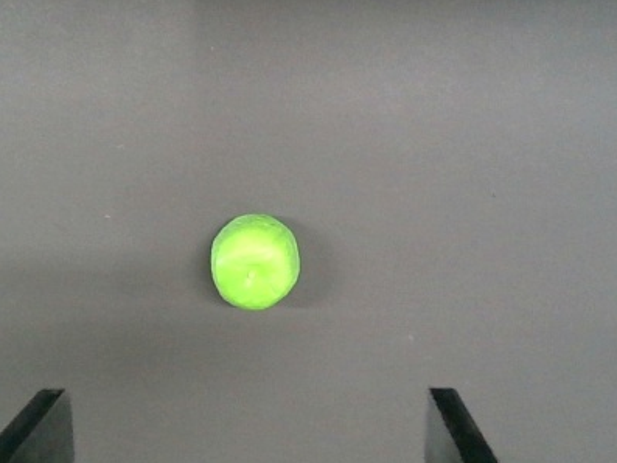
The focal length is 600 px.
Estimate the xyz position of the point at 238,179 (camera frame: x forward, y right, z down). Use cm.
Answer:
(52.2, -6.1, -4.6)

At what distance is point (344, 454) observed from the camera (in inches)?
22.55

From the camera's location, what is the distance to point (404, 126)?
0.520 metres

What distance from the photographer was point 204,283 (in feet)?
1.765

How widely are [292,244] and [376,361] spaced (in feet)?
0.485

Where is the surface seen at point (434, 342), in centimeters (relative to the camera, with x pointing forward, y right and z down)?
(55.6, 11.3, 10.0)

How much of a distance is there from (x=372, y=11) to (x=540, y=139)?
7.16 inches

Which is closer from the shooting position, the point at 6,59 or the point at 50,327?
the point at 6,59

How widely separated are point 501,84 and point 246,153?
22.6 centimetres

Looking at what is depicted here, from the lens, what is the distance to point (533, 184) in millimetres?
533

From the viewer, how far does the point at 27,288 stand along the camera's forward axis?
533mm

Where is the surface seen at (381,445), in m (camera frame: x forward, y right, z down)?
(0.572, 0.067, 0.198)

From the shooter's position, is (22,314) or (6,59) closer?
(6,59)

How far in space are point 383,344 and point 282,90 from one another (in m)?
0.243

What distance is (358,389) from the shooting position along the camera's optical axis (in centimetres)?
56.2

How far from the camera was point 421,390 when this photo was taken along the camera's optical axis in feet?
1.852

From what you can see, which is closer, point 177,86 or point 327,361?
point 177,86

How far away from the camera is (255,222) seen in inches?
18.89

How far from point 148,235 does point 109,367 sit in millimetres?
130

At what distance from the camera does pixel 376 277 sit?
543mm

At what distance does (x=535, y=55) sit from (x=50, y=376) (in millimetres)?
517
